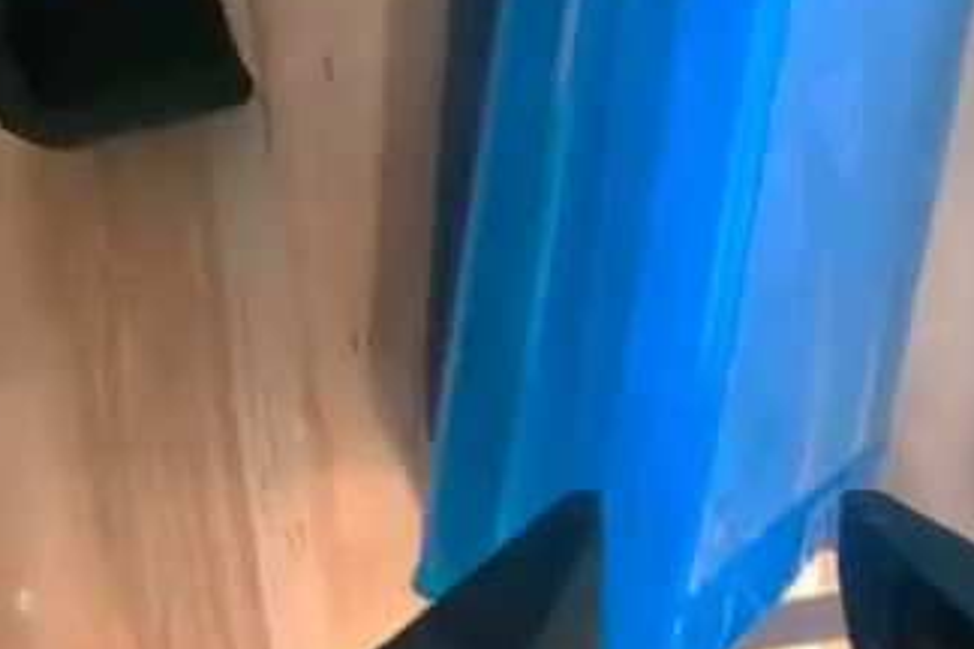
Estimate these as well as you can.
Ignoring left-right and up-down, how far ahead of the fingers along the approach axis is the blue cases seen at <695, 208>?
0.009 m.

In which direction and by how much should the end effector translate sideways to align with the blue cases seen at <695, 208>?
I'd say 0.004 m to the left.

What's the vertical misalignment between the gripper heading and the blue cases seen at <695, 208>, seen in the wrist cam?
It's 0.034 m up.

